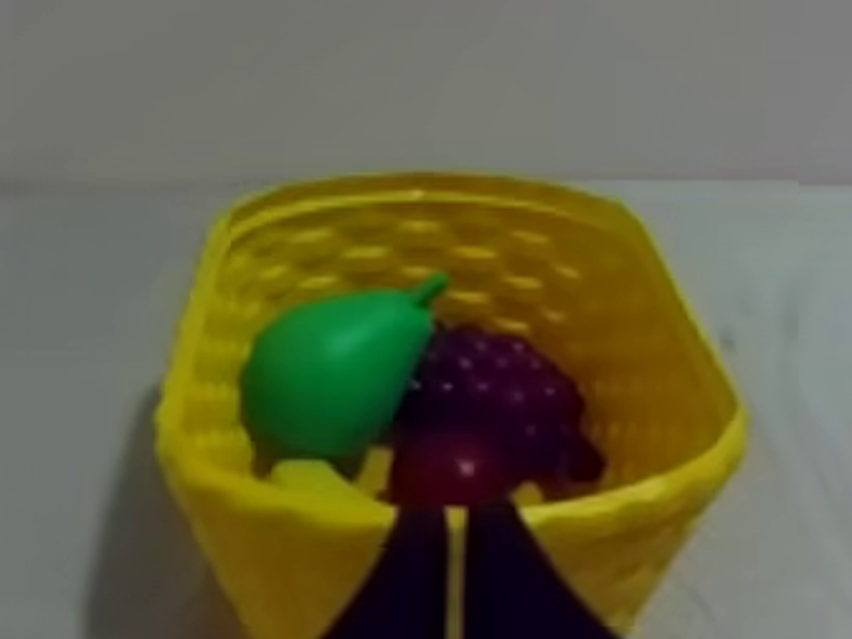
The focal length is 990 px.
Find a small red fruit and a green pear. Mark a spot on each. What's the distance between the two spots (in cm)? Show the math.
Small red fruit: pixel (457, 462), depth ~ 37.8 cm
Green pear: pixel (328, 371), depth ~ 37.4 cm
Gap across the image ~ 6.1 cm
Depth gap = 37.8 - 37.4 = 0.4 cm
Straight-line distance = sqrt(gap across the image**2 + depth gap**2) = sqrt(6.1**2 + 0.4**2) = 6.1 cm
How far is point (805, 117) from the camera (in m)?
0.653
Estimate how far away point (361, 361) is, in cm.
37.9
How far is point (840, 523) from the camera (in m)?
0.384
